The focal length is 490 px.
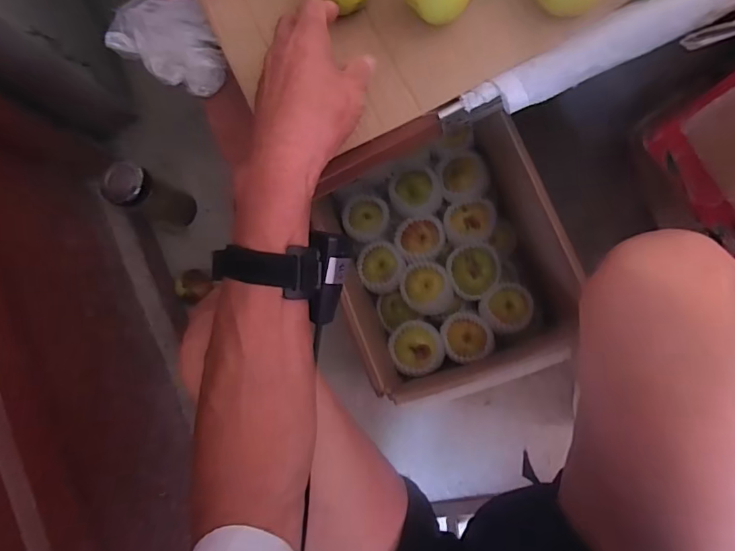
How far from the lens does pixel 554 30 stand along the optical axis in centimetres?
42.8

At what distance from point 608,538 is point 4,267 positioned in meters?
0.70

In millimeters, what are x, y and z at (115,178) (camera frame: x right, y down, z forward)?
(-389, -149, 749)

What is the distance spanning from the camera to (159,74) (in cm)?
47.4

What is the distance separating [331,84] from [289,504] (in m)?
0.28

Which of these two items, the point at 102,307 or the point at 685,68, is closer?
the point at 685,68

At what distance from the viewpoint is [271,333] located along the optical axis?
1.032ft

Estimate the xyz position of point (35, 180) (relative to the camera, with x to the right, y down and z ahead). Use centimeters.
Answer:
(-49.1, -14.1, 71.8)

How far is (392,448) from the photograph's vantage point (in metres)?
0.78

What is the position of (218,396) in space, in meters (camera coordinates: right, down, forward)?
(-0.095, 0.077, 0.309)

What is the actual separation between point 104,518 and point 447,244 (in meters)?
0.57

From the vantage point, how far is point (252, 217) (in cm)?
31.3

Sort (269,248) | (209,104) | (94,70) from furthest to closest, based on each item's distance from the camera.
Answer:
1. (94,70)
2. (209,104)
3. (269,248)

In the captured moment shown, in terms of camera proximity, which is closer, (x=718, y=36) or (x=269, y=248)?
(x=269, y=248)

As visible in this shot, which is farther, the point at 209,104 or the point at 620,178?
the point at 620,178

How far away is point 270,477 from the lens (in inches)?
12.22

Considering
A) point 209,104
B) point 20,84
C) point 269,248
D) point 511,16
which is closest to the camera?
point 269,248

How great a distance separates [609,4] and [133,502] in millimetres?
727

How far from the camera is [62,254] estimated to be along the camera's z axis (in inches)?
28.79

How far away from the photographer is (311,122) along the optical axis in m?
0.31

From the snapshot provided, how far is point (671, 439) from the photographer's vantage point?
1.057ft

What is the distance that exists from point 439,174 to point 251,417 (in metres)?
0.56

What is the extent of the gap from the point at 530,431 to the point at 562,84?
0.58 meters
